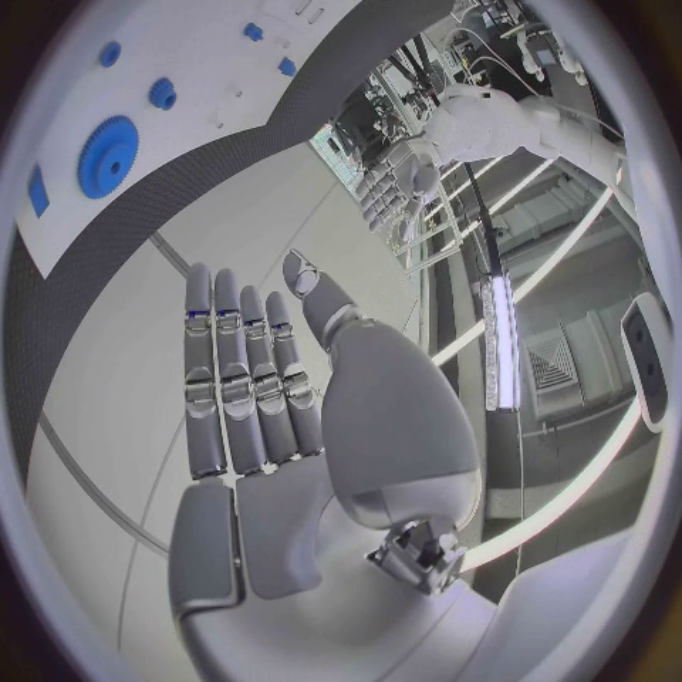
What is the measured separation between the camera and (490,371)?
1.672 ft

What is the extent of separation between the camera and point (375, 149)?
1491 millimetres

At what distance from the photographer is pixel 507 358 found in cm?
48.1

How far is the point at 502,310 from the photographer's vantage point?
0.51 meters
